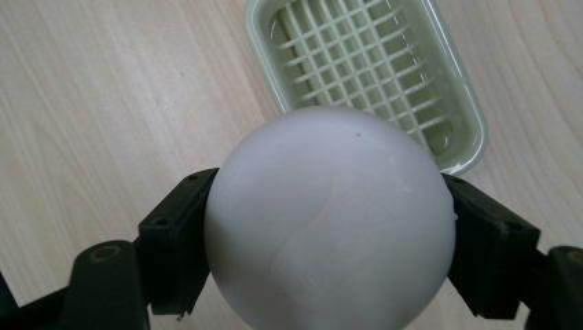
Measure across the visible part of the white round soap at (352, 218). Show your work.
True size ≈ 6.3 cm
Edges: (206, 218), (455, 218)
Size in the image = 455 − 206 = 249 px
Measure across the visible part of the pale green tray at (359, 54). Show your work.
True size ≈ 9.3 cm
Edges: (271, 86), (469, 86)
Size in the image = 469 − 271 = 198 px
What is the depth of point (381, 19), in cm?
15.5
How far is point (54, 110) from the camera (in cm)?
18.5
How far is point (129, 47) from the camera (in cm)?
17.8
